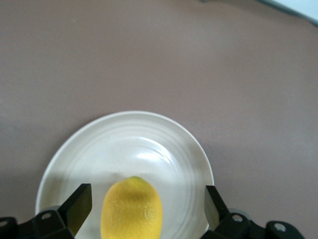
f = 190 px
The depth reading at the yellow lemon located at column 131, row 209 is 17.0 cm.
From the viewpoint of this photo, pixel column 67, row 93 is 21.8 cm away.
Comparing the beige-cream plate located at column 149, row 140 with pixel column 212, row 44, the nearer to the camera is the beige-cream plate located at column 149, row 140.
